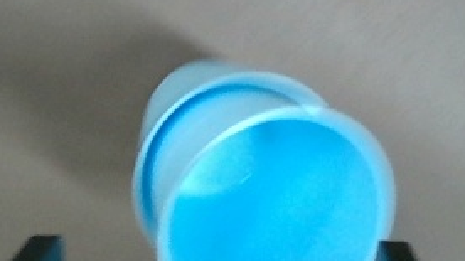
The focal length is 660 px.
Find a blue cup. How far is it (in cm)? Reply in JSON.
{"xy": [265, 191], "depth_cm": 28.3}
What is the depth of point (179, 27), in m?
0.299
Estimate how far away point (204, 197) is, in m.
0.286
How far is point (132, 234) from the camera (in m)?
0.309
